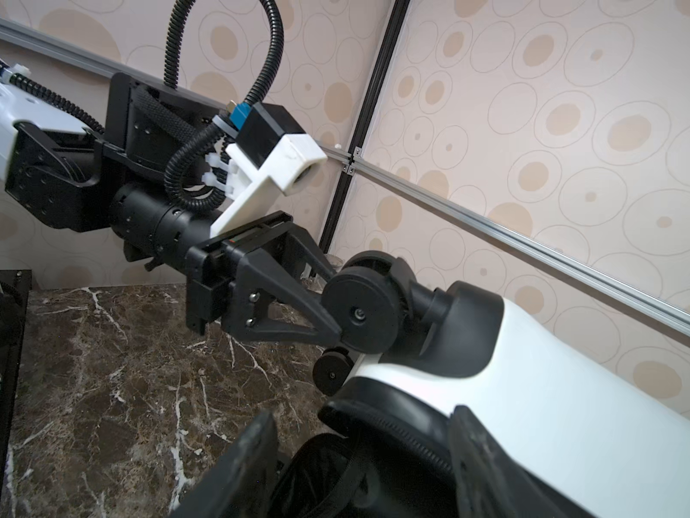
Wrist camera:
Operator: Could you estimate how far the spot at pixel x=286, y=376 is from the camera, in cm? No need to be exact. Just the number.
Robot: 63
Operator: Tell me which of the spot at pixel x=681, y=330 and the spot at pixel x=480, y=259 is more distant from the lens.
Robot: spot at pixel x=480, y=259
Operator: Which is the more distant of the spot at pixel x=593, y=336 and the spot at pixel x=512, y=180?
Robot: spot at pixel x=512, y=180
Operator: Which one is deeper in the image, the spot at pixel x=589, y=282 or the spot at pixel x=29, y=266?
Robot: spot at pixel x=29, y=266
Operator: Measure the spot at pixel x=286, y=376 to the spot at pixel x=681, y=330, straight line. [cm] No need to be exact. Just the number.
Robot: 69
